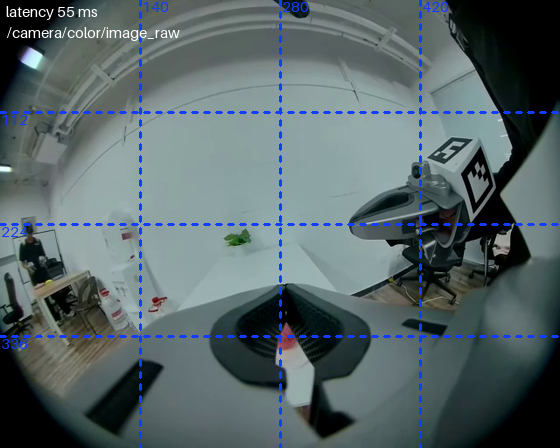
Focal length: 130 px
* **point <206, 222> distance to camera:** 94.4 centimetres.
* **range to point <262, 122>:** 88.9 centimetres.
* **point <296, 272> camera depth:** 58.5 centimetres.
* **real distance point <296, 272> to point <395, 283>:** 143.7 centimetres.
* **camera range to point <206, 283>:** 56.9 centimetres.
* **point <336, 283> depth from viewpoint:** 111.2 centimetres.
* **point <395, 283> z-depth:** 114.0 centimetres.
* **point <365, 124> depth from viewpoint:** 96.5 centimetres.
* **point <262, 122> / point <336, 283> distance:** 152.5 centimetres.
